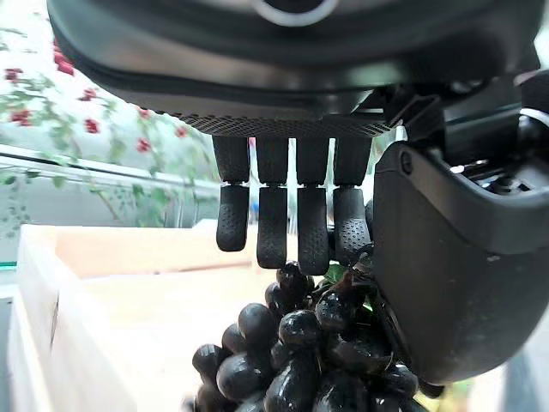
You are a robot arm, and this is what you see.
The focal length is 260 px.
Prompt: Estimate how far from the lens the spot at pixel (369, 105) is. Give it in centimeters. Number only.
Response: 7.4

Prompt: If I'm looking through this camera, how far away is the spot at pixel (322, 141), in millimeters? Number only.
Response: 123

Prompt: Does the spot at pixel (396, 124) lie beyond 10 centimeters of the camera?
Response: Nope.

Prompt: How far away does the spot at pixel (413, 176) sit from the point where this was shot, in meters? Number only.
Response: 0.061

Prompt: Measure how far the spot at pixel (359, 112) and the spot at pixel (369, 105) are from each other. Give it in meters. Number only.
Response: 0.004

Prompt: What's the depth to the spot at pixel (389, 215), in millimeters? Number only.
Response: 71

